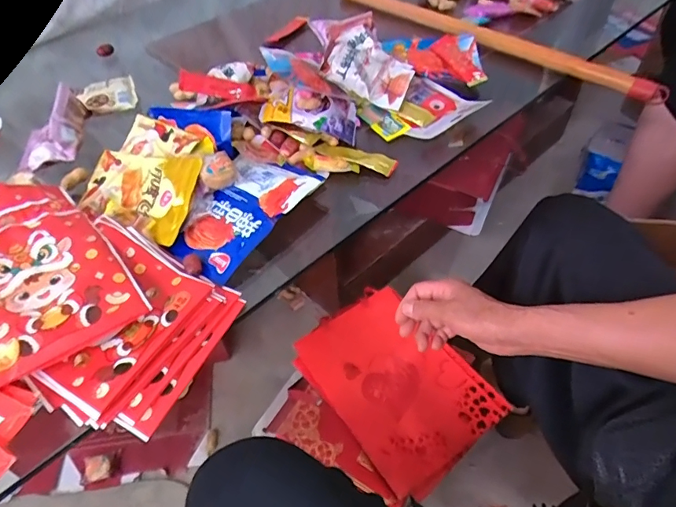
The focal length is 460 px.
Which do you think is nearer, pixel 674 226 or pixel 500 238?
pixel 674 226

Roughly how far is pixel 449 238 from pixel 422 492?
0.650 metres

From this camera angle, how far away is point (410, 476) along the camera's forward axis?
0.589 m

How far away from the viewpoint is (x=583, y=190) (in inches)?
42.71

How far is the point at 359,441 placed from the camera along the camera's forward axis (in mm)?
609

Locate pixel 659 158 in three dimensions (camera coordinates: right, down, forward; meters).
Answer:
(0.556, -0.164, 0.791)

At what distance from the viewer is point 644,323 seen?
38.2 centimetres

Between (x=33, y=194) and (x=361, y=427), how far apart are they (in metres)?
0.481

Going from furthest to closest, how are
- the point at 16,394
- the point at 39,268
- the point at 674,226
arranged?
1. the point at 674,226
2. the point at 39,268
3. the point at 16,394

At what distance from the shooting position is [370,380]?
2.219 ft

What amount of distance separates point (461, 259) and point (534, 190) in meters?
0.238

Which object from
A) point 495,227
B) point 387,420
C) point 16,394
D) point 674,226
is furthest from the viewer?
point 495,227

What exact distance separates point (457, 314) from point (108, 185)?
42.5cm

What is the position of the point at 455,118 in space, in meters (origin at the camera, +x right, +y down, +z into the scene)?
(0.156, -0.179, 0.609)

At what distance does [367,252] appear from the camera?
97.9 cm

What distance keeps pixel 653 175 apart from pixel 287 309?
752mm

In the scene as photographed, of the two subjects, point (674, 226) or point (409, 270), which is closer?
point (674, 226)

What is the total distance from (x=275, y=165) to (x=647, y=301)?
411 millimetres

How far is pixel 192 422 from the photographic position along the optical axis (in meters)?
0.871

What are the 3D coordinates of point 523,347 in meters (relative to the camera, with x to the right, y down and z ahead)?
(0.179, 0.090, 0.441)

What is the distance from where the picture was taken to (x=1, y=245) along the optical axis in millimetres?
440

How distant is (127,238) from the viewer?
476 millimetres

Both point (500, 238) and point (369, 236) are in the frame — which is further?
point (500, 238)
